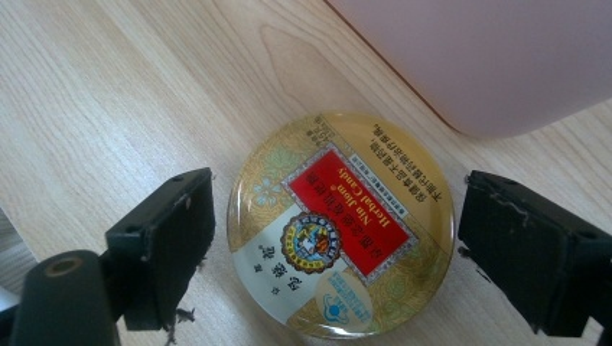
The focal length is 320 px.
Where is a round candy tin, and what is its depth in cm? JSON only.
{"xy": [341, 238], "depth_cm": 9.5}
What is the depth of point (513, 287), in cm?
7.4
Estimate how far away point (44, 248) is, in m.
0.118
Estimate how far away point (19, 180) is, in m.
0.124
